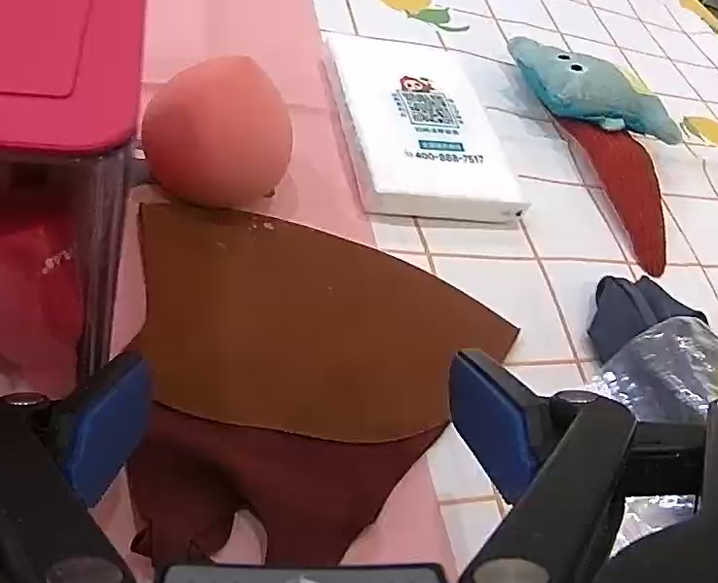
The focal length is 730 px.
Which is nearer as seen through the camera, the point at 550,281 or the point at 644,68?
the point at 550,281

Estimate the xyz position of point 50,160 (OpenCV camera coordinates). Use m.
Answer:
(-0.042, -0.017, 0.091)

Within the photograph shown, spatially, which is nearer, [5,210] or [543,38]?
[5,210]

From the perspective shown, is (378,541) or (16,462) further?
(378,541)

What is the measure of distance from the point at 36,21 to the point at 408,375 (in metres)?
0.157

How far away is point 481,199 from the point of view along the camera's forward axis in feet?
0.907

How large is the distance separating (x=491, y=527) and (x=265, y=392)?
3.08 inches

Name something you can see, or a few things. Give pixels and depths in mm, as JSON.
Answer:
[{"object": "white packet", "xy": [422, 126], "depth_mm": 286}, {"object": "table", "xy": [636, 10], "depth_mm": 494}, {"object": "blue plush toy", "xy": [588, 91], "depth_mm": 323}, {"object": "peach ball", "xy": [216, 131], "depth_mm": 219}]

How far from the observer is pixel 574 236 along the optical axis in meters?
0.299

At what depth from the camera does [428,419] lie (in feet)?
0.721

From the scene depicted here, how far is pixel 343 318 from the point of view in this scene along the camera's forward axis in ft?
0.761

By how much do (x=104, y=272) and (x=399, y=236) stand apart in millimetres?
150

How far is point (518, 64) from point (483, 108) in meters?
0.054

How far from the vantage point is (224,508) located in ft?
0.599

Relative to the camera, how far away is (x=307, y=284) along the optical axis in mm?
235

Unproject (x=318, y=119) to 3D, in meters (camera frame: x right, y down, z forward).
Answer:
(-0.017, -0.071, 0.293)

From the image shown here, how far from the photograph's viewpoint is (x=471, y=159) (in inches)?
11.22

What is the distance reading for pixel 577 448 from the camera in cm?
8.8
